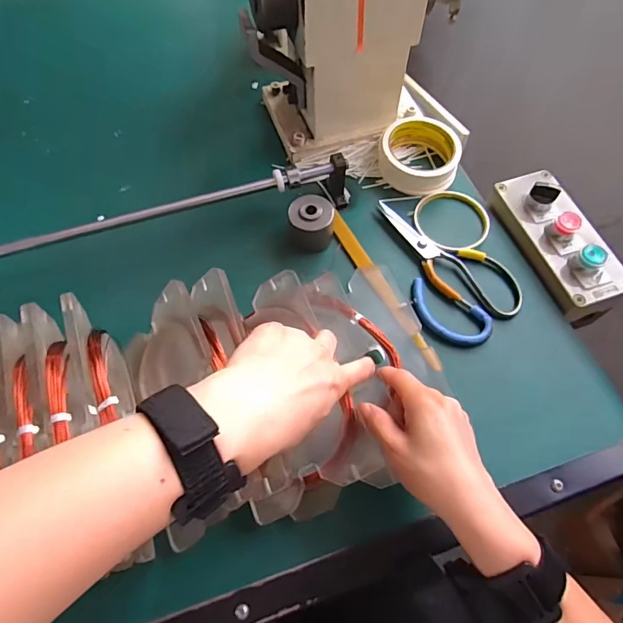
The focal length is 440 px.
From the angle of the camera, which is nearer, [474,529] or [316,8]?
[474,529]

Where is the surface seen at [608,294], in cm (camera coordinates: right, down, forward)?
(30.5, -1.7, 44.8)

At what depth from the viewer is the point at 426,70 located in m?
1.512

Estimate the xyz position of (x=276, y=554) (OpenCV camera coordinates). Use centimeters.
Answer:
(-3.0, 20.7, 36.4)

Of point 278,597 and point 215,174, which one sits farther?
point 215,174

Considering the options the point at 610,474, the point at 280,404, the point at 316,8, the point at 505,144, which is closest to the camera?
the point at 280,404

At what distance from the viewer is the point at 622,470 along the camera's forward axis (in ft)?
1.252

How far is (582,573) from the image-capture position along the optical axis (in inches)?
39.93

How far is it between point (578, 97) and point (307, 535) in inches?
50.82

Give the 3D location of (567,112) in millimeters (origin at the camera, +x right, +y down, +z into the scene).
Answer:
(688, -533, 1192)

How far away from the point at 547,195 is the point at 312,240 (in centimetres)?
26.7

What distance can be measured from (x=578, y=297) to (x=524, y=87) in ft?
3.649

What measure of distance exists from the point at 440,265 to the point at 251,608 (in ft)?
1.211

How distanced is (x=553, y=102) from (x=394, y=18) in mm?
991

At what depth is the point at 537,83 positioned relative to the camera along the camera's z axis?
1.246m

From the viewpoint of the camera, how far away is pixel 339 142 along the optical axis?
21.81 inches

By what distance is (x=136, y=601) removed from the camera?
1.116 feet

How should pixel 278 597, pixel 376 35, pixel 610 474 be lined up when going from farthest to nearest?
1. pixel 376 35
2. pixel 610 474
3. pixel 278 597

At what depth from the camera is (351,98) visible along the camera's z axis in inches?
20.55

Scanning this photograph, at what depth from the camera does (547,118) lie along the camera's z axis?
1.252 meters

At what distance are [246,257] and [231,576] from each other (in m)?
0.330

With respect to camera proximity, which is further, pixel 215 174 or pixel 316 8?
pixel 215 174

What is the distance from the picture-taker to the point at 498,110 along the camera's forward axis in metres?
1.388
